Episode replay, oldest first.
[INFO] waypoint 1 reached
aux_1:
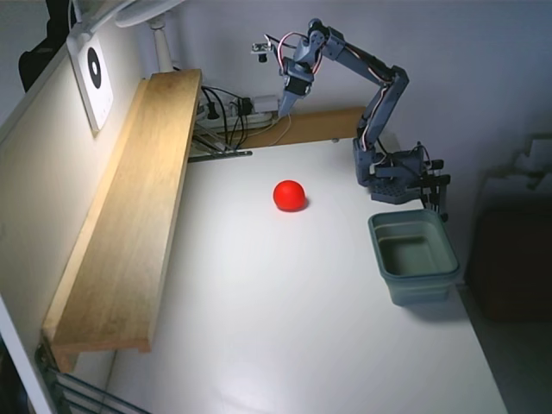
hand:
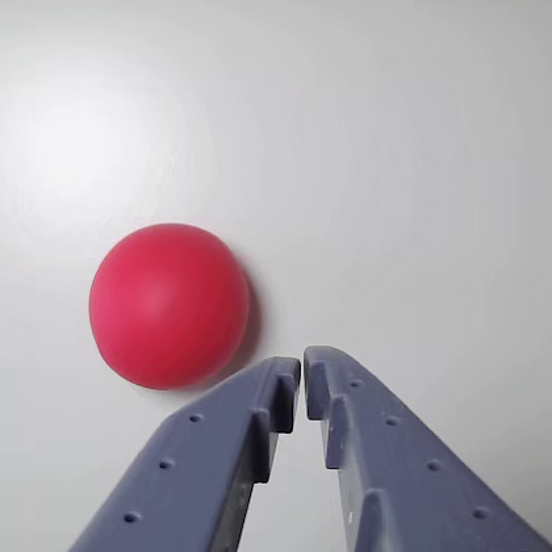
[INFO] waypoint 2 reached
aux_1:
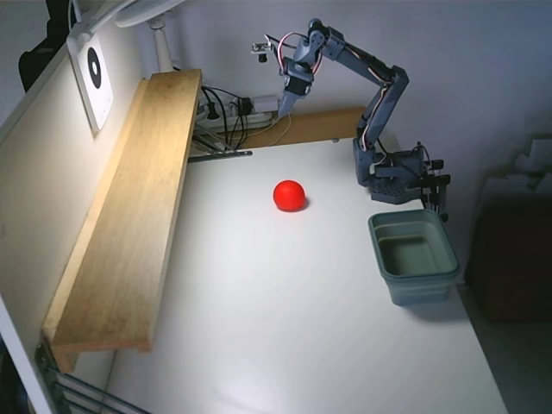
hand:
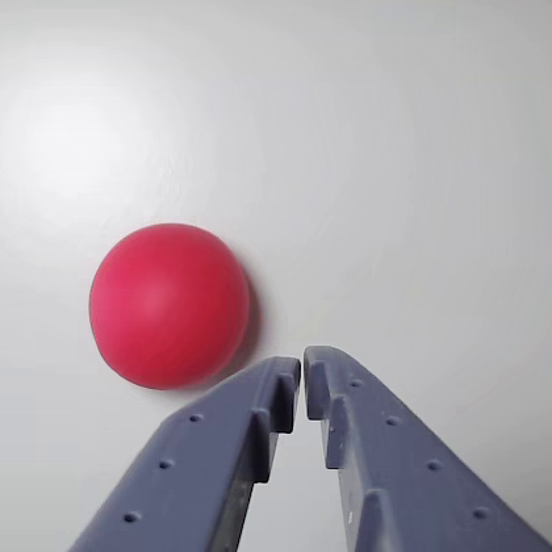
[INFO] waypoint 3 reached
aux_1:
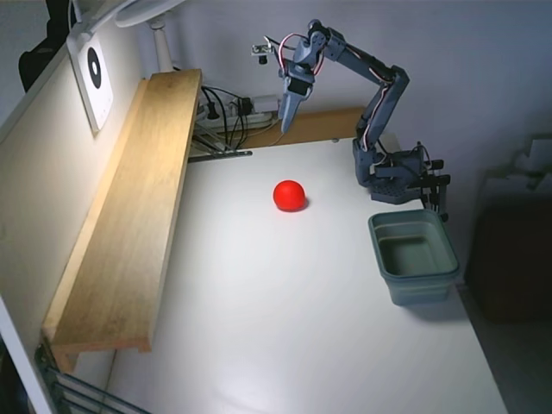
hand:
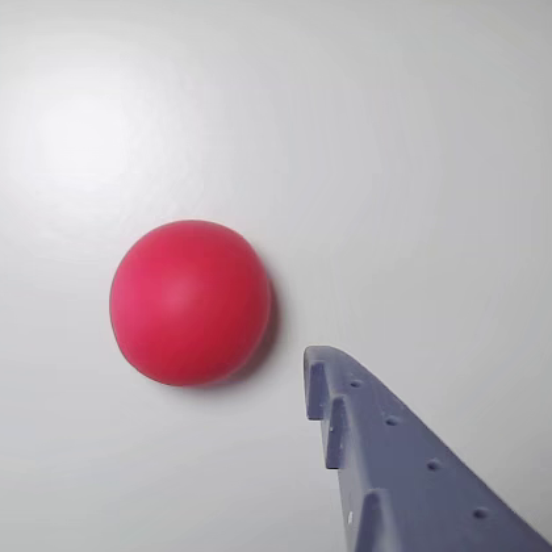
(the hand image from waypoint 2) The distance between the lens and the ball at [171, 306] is 23.3 cm.
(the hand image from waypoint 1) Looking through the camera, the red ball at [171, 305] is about 23.4 cm away.
